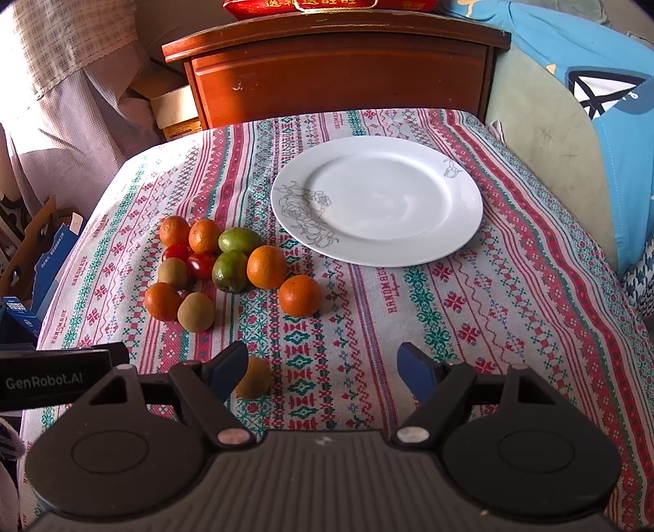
distance camera point (542,276)
(A) 10.0 cm (B) 45.4 cm (C) 21.3 cm (D) 96.9 cm
C
Which has the larger distance to the camera, point (284,277) or point (391,149)?
(A) point (284,277) (B) point (391,149)
B
What's the distance to point (483,443) from the camera position?
(A) 2.4 cm (B) 4.9 cm (C) 1.1 cm
B
Which is farther from the spot the photo was taken from, point (403,181) or point (466,299)?
(A) point (403,181) (B) point (466,299)
A
